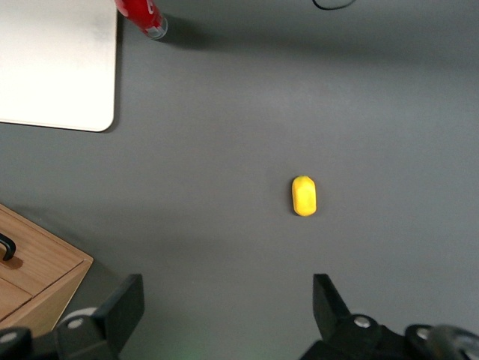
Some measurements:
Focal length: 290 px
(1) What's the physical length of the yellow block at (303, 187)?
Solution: 7.8 centimetres
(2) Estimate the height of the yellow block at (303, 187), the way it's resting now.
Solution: 4.5 centimetres
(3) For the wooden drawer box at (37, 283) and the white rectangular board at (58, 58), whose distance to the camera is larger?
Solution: the white rectangular board
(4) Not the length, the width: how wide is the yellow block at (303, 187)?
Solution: 4.3 centimetres
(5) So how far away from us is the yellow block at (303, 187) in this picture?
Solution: 55.5 centimetres
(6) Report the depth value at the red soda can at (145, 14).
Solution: 46.1 centimetres
